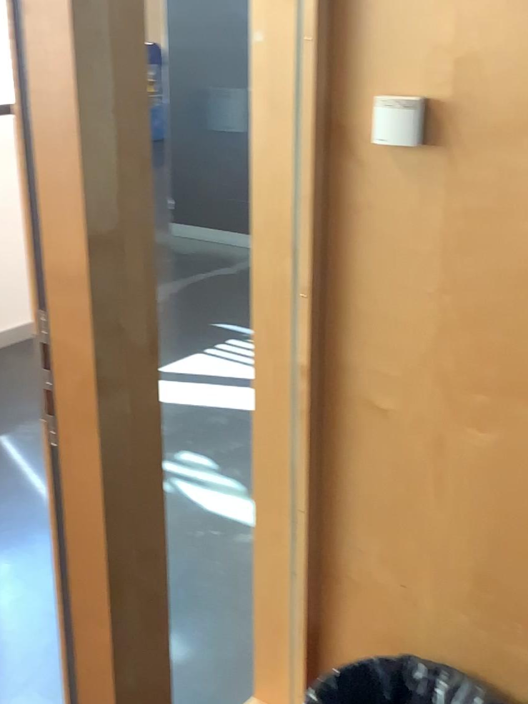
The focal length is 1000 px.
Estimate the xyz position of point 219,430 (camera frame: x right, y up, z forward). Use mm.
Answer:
(-93, -162, 2045)

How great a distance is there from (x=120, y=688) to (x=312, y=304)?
0.75m

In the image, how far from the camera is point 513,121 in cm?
156

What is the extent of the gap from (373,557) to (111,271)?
0.86 metres

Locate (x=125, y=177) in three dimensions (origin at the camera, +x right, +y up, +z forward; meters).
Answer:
(-0.19, 0.24, 1.37)

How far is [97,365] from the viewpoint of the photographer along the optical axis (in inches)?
58.0

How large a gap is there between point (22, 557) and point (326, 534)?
1.28 metres

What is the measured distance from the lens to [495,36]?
60.9 inches

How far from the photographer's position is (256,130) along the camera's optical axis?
183 centimetres

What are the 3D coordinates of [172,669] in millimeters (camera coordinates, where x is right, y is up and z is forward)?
(-206, -713, 2225)

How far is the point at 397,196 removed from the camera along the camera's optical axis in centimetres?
172

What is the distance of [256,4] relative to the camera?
1745 mm

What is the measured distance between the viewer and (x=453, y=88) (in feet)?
5.28

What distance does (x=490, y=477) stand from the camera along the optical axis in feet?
5.81

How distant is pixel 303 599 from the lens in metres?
2.08

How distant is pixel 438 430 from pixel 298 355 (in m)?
0.30

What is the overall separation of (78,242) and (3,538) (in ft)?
6.04
